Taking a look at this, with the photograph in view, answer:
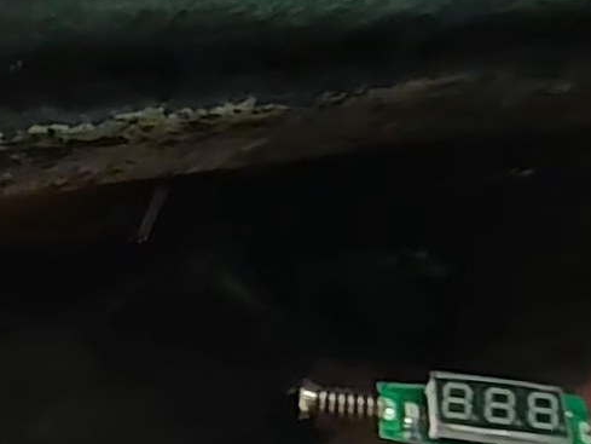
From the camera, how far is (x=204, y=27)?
0.698 feet

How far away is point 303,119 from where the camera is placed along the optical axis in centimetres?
25.6

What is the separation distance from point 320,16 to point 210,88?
0.127 ft

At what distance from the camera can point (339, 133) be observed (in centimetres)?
27.2

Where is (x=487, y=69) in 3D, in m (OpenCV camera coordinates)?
(0.058, -0.047, 0.258)

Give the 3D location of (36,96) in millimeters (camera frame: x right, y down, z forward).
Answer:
(-73, -36, 215)

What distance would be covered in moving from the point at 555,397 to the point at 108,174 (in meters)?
0.164

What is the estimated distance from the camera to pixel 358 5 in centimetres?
22.1

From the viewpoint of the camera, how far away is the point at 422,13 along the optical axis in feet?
0.742

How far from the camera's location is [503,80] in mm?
265

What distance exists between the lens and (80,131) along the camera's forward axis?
23.0 centimetres

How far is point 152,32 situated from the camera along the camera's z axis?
0.210 metres

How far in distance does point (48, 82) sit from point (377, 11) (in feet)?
0.303

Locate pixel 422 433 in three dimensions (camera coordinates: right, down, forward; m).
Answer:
(0.022, 0.039, 0.150)

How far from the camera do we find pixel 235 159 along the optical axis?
0.915 ft
